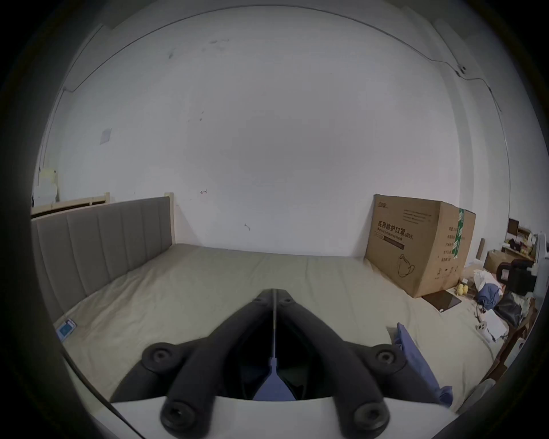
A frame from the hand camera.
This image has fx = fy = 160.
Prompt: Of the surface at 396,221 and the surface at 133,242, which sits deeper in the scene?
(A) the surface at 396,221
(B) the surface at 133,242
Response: (A)

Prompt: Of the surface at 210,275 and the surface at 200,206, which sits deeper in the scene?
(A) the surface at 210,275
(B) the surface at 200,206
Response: (B)

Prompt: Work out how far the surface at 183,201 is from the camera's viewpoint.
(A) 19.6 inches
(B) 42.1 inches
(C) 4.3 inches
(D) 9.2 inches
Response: (B)

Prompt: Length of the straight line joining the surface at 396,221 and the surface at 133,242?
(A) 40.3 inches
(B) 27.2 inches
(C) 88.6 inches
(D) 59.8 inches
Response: (D)

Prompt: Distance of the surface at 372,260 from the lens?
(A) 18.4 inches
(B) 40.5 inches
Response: (B)

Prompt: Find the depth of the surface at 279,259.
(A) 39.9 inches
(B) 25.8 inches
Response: (A)

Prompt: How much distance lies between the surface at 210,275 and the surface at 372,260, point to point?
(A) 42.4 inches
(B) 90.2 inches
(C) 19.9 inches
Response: (A)

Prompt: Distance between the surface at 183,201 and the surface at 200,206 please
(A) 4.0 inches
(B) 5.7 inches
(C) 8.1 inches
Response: (B)

